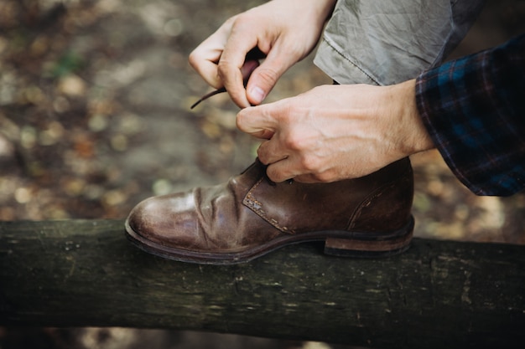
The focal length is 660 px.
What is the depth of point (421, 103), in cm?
56.2
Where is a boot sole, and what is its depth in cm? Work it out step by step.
Position in the image: (330, 238)
Edges: (133, 243), (410, 241)
Size in the image = √((410 - 133)² + (243 - 241)²) = 277 px
Physical size ≈ 28.9 cm
Depth = focal length × physical size / size in the image = 660 × 28.9 / 277 = 68.9 cm
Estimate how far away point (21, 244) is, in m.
0.700
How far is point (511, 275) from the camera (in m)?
0.672
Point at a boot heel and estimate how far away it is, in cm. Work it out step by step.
Position in the image: (371, 243)
Edges: (324, 249), (411, 238)
Size in the image = √((411 - 324)² + (249 - 238)²) = 88 px
Physical size ≈ 9.1 cm
Depth = focal length × physical size / size in the image = 660 × 9.1 / 88 = 68.2 cm
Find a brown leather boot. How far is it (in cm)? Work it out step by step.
Position in the image: (279, 216)
Edges: (126, 228), (410, 208)
Size in the image = √((410 - 126)² + (228 - 208)²) = 285 px
Physical size ≈ 29.3 cm
Depth = focal length × physical size / size in the image = 660 × 29.3 / 285 = 67.9 cm
